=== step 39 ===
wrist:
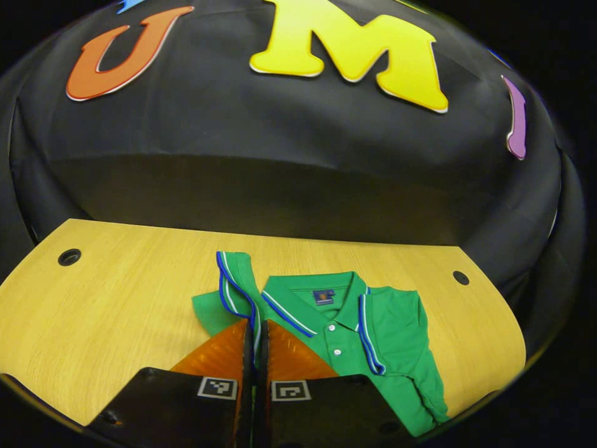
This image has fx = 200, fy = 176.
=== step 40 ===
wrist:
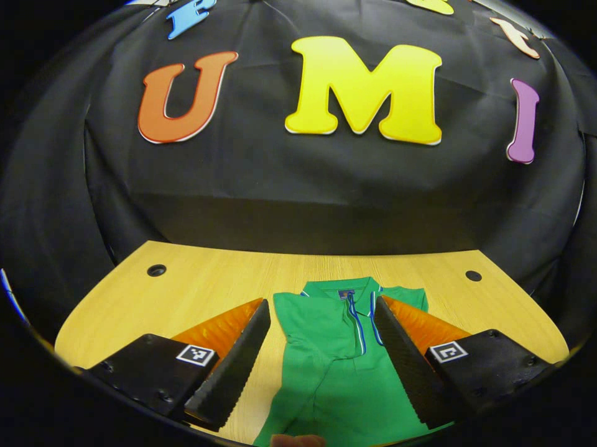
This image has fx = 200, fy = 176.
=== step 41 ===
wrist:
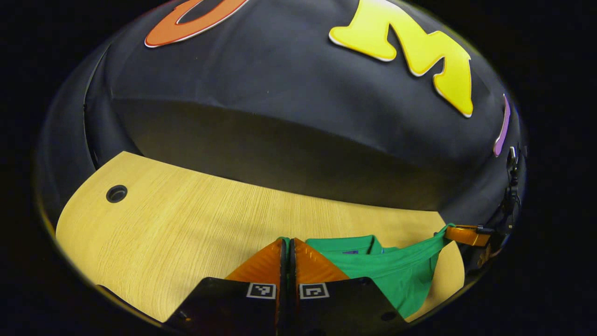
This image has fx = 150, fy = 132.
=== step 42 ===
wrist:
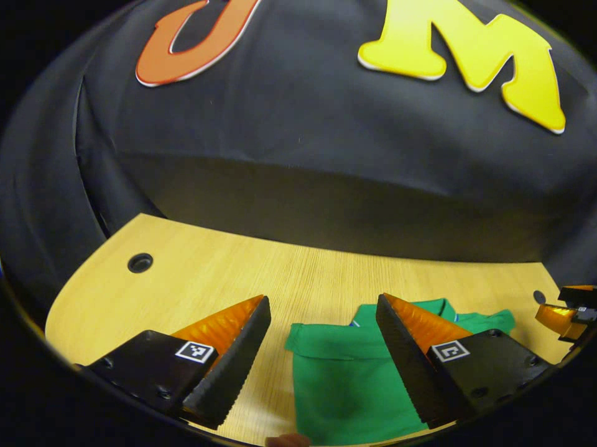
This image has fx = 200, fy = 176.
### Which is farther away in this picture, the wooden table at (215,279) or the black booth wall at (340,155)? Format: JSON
{"estimate": "wooden table"}

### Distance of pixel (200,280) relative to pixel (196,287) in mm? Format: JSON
{"estimate_mm": 13}

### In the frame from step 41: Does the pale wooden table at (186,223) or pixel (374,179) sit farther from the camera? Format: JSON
{"estimate": "pixel (374,179)"}

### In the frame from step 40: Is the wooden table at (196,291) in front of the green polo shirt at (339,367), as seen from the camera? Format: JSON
{"estimate": false}

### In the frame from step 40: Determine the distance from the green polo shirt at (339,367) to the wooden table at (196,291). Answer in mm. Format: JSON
{"estimate_mm": 327}

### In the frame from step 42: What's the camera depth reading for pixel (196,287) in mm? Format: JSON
{"estimate_mm": 249}

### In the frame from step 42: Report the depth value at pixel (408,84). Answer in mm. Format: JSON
{"estimate_mm": 127}

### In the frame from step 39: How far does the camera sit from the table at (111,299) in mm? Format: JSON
{"estimate_mm": 160}

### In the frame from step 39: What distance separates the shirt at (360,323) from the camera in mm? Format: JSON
{"estimate_mm": 212}

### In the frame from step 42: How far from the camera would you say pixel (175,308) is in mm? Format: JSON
{"estimate_mm": 216}

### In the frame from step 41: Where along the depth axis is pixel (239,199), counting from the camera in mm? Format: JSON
{"estimate_mm": 253}

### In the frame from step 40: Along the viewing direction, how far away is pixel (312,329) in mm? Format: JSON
{"estimate_mm": 280}

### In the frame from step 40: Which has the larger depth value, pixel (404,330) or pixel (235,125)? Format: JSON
{"estimate": "pixel (235,125)"}

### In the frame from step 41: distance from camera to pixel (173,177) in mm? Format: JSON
{"estimate_mm": 239}

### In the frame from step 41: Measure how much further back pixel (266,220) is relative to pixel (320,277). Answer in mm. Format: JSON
{"estimate_mm": 164}

